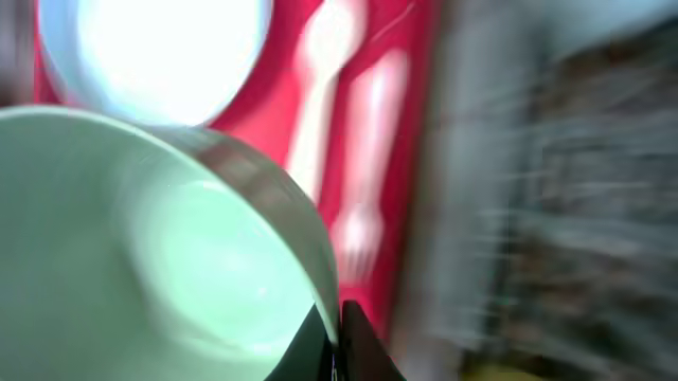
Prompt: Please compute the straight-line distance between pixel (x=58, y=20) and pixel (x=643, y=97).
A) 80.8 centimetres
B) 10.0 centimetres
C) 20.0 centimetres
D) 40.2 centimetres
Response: D

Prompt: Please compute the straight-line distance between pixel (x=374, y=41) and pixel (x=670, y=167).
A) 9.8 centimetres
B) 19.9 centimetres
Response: B

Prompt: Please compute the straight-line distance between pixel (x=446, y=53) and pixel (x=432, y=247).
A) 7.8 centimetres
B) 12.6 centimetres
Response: B

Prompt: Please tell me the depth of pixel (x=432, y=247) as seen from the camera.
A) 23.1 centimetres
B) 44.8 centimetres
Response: A

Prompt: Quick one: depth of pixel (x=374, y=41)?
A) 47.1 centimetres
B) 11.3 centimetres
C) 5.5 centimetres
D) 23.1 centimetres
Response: D

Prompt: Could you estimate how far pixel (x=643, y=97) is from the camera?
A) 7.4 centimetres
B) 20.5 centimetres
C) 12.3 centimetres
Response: B

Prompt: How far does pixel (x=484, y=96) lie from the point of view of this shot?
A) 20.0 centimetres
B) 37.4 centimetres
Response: A

